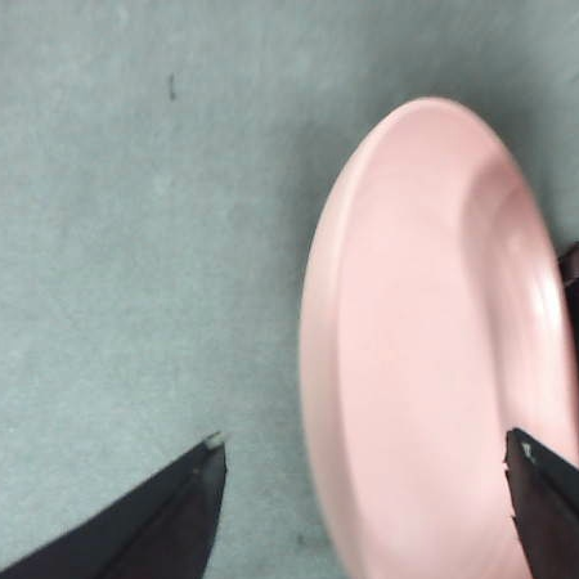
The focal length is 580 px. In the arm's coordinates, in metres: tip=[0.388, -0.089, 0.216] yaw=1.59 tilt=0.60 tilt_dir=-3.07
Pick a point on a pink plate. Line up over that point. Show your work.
Pink plate: pixel (434, 348)
Spot straight below the gripper: (380, 450)
Error right in the picture ≈ 0.022 m
Error up in the picture ≈ 0.043 m
Picture right, in the arm's axes = (cos(yaw), sin(yaw)) = (cos(1.59), sin(1.59)) = (-0.019, 1.000)
Picture up, in the arm's axes = (-sin(yaw), cos(yaw)) = (-1.000, -0.019)
Move = error right × picture right + error up × picture up = 0.022 × (-0.019, 1.000) + 0.043 × (-1.000, -0.019) = (-0.043, 0.021) m
Target = tip + move = (0.388, -0.089) + (-0.043, 0.021) = (0.345, -0.068) m
Length of the move = √((-0.043)² + 0.021²) = 0.048 m
Already lined up (within 0.02 m)? 0.048 ≥ 0.02, so no
